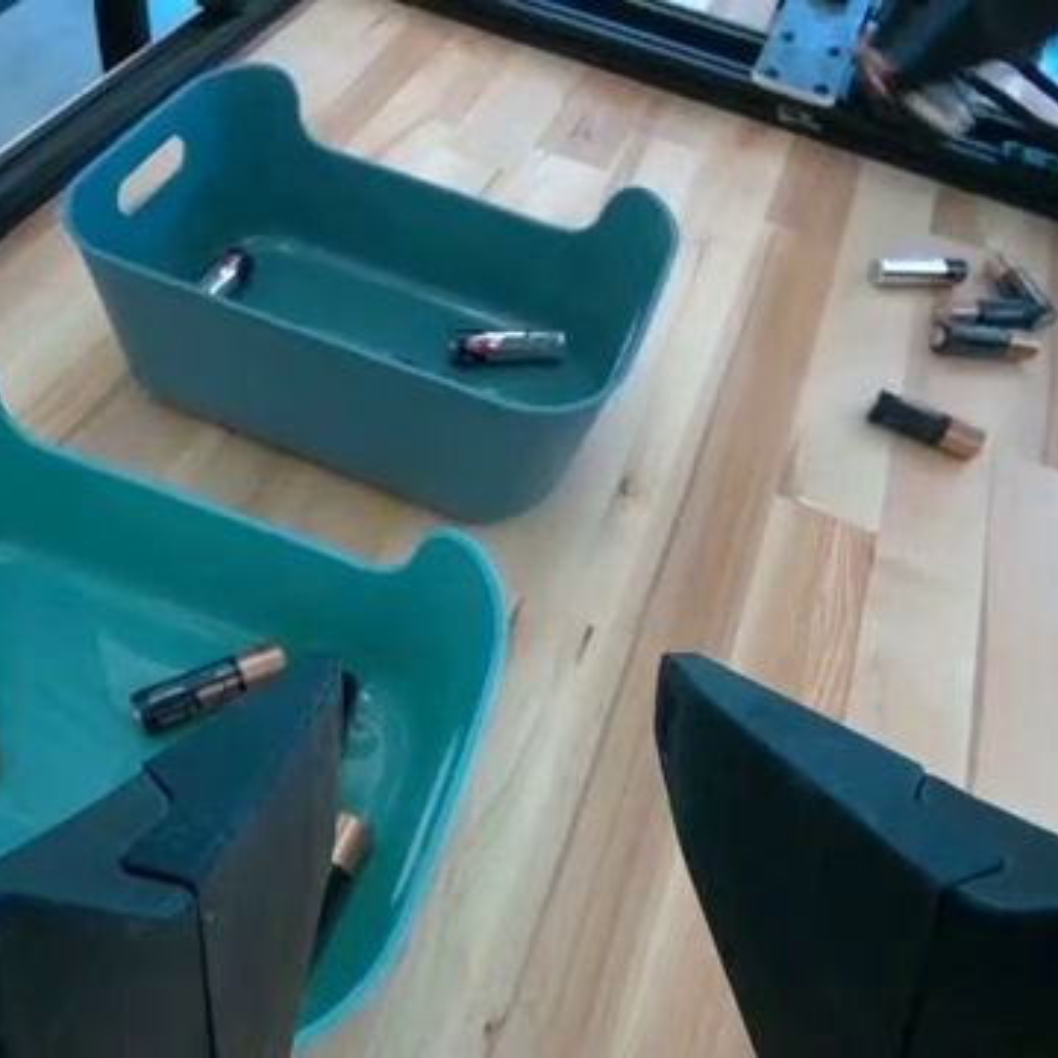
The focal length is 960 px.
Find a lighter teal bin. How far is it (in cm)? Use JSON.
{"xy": [304, 362], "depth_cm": 31.6}
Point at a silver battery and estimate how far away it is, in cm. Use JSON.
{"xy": [897, 268], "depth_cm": 48.2}
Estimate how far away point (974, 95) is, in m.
0.562
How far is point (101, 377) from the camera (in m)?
0.387
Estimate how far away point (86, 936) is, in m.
0.044
